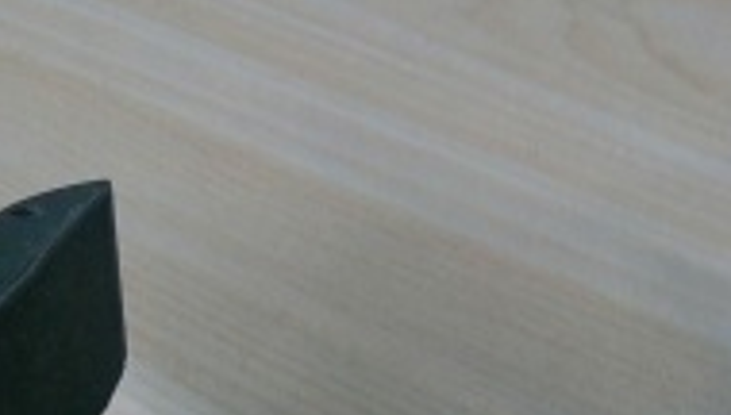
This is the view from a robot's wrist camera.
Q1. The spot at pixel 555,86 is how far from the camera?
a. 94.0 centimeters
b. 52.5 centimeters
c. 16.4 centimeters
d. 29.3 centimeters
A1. c

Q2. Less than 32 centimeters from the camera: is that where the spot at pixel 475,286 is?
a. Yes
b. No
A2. a

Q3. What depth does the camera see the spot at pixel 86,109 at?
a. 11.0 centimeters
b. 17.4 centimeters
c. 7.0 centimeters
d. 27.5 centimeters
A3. b

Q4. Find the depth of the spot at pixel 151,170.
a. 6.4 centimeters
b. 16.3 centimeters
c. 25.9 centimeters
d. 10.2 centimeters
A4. b

